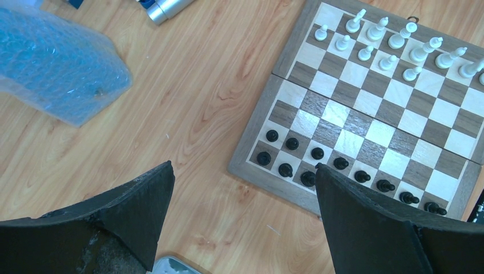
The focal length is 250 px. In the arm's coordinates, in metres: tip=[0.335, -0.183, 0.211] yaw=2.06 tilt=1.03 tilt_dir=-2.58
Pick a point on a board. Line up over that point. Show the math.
Board: pixel (400, 125)
Spot straight below the gripper: (259, 170)
Gap right in the picture ≈ 0.181 m
Gap up in the picture ≈ 0.059 m
Picture right, in the arm's axes = (cos(yaw), sin(yaw)) = (cos(2.06), sin(2.06)) = (-0.470, 0.883)
Picture up, in the arm's axes = (-sin(yaw), cos(yaw)) = (-0.883, -0.470)
Move = gap right × picture right + gap up × picture up = 0.181 × (-0.470, 0.883) + 0.059 × (-0.883, -0.470) = (-0.137, 0.132) m
Target = tip + move = (0.335, -0.183) + (-0.137, 0.132) = (0.198, -0.051) m
Length of the move = √((-0.137)² + 0.132²) = 0.190 m
Lined up before the move (within 0.02 m)? 0.190 ≥ 0.02, so no
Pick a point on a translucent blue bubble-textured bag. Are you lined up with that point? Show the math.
Translucent blue bubble-textured bag: pixel (64, 72)
Spot straight below the gripper: (259, 170)
Gap right in the picture ≈ -0.213 m
Gap up in the picture ≈ 0.106 m
Picture right, in the arm's axes = (cos(yaw), sin(yaw)) = (cos(2.06), sin(2.06)) = (-0.470, 0.883)
Picture up, in the arm's axes = (-sin(yaw), cos(yaw)) = (-0.883, -0.470)
Move = gap right × picture right + gap up × picture up = -0.213 × (-0.470, 0.883) + 0.106 × (-0.883, -0.470) = (0.007, -0.238) m
Target = tip + move = (0.335, -0.183) + (0.007, -0.238) = (0.342, -0.421) m
Length of the move = √(0.007² + (-0.238)²) = 0.238 m
Lined up (within 0.02 m)? 0.238 ≥ 0.02, so no
